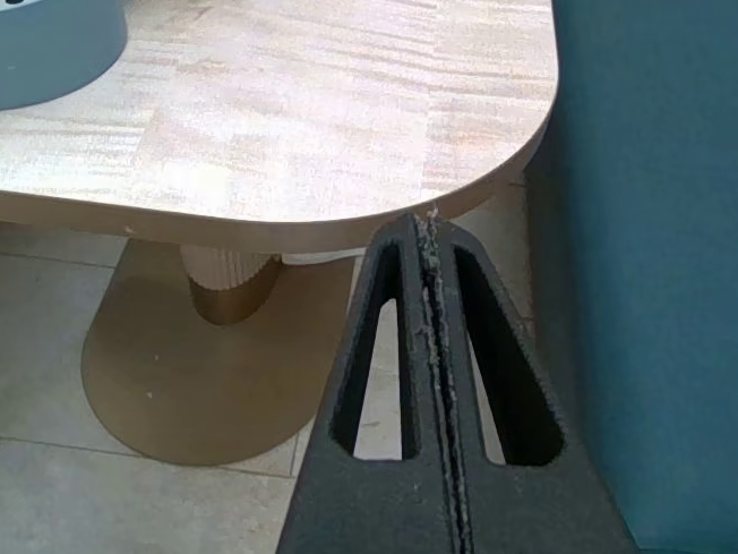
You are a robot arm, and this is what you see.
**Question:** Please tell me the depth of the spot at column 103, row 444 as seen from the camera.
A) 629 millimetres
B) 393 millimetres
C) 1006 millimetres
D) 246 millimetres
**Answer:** C)

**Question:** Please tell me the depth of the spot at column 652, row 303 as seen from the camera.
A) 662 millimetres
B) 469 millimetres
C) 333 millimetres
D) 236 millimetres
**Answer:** A)

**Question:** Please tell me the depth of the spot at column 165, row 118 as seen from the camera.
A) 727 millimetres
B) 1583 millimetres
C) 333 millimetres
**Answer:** C)

